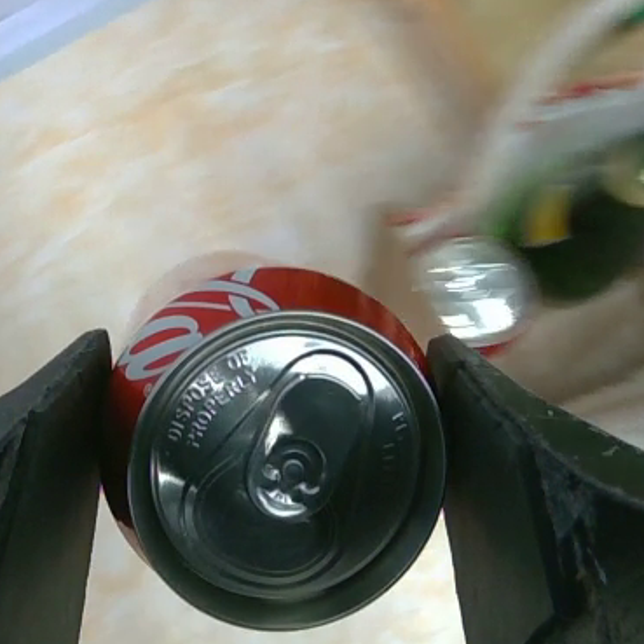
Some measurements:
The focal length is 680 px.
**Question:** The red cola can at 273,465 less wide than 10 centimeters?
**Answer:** yes

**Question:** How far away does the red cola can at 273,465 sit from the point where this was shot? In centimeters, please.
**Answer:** around 11.2 centimeters

